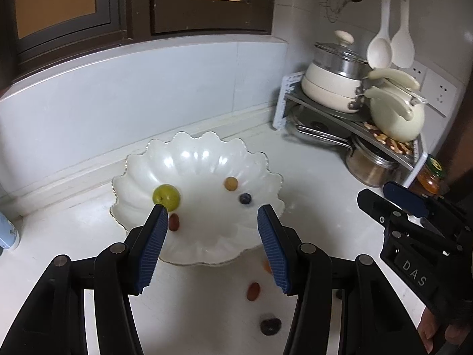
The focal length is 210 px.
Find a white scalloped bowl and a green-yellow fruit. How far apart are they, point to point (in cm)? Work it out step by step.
White scalloped bowl: at (217, 227), depth ~ 33.4 cm
Green-yellow fruit: at (167, 195), depth ~ 32.9 cm
Gap in the image plane ~ 10.0 cm
Depth gap = 33.4 - 32.9 = 0.5 cm
Distance = sqrt(gap in the image plane**2 + depth gap**2) = sqrt(10.0**2 + 0.5**2) = 10.0 cm
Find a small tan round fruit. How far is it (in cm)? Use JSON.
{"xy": [230, 183], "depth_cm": 38.6}
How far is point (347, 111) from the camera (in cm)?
40.5
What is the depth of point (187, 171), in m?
0.425
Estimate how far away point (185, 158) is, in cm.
42.8
